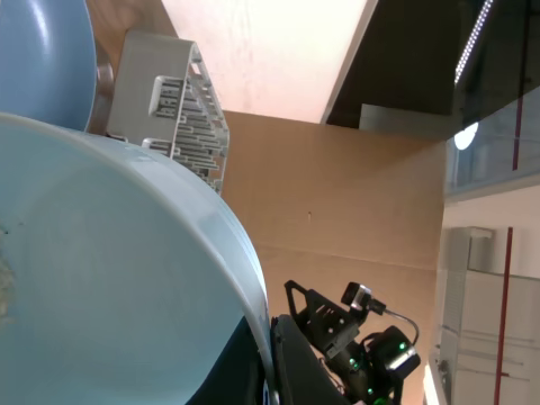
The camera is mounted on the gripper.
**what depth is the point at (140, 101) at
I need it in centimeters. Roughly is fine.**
I'd estimate 53 centimeters.

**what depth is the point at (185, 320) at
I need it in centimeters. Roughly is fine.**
I'd estimate 13 centimeters.

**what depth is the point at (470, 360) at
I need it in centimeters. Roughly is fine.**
I'd estimate 289 centimeters.

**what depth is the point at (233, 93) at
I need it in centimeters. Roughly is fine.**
I'd estimate 104 centimeters.

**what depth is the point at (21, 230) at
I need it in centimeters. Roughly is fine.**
I'd estimate 13 centimeters.

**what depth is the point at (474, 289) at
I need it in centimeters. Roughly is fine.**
I'd estimate 296 centimeters.

